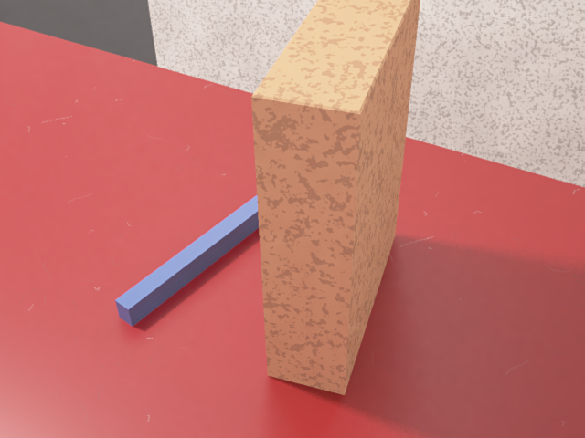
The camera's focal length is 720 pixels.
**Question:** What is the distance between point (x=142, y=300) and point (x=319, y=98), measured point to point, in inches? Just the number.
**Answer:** 7.6

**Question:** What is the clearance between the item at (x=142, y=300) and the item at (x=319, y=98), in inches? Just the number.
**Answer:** 1.4

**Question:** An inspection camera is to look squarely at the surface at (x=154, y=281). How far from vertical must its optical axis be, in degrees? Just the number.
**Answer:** 0

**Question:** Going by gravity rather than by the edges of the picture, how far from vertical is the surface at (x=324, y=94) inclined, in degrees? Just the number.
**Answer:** 90

